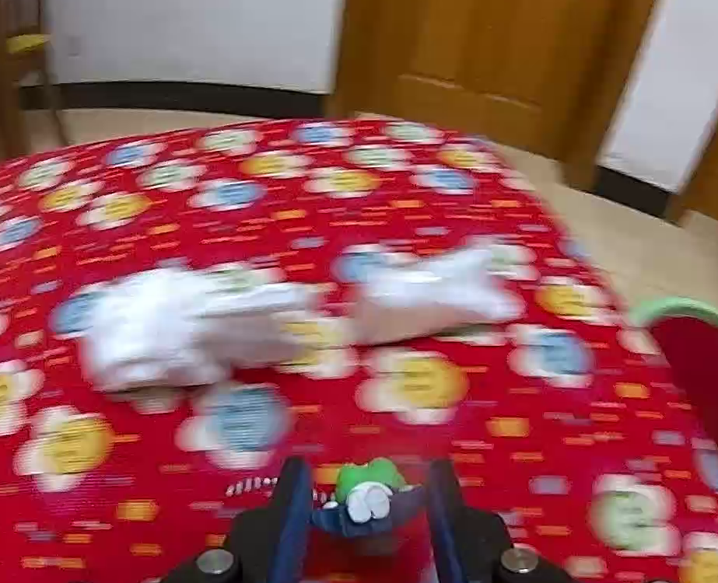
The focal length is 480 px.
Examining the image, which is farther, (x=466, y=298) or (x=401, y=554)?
(x=466, y=298)

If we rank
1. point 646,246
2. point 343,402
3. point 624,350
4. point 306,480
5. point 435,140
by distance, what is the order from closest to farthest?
point 306,480 → point 343,402 → point 624,350 → point 435,140 → point 646,246

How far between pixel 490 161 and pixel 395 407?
9.93 inches

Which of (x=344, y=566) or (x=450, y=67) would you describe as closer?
(x=344, y=566)

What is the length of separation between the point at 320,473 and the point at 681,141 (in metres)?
1.793

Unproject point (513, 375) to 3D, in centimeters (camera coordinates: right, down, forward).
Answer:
(6.9, 3.7, 20.3)

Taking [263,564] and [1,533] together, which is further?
[1,533]

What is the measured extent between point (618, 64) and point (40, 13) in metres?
1.861

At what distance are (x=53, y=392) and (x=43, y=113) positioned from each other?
82.46 inches

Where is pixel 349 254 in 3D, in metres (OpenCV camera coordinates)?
(-0.005, -0.020, 0.253)

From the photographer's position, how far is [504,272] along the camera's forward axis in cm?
25.8

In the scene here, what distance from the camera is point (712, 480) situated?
0.168 meters

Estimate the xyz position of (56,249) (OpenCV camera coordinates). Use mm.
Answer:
(-174, -29, 236)

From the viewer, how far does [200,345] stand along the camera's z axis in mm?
156

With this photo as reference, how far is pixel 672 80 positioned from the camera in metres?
1.245

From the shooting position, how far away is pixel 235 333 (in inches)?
6.27

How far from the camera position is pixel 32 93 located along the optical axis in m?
1.605

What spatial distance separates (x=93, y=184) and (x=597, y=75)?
5.476 feet

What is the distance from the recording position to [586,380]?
205 mm

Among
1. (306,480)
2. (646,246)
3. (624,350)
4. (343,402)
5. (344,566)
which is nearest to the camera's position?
(306,480)

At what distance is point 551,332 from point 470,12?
1.641 m

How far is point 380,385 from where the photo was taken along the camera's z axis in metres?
0.192

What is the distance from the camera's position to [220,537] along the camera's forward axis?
0.454 ft
